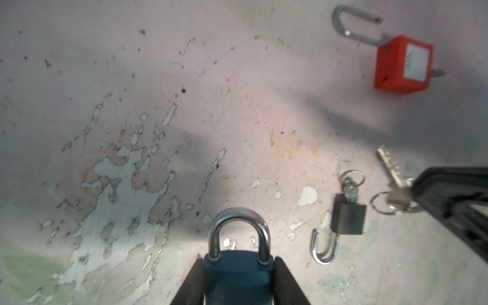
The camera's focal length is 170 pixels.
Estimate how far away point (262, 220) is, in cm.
8.8
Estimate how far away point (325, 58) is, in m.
0.154
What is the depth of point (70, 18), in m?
0.102
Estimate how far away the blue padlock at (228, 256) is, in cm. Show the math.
True size ≈ 3.5 cm
Edge pixels: (204, 256), (271, 256)
Size in the image = 271 - 204 = 67 px
Distance = focal length · true size / size in the image = 170 · 3.5 / 67 = 8.9 cm
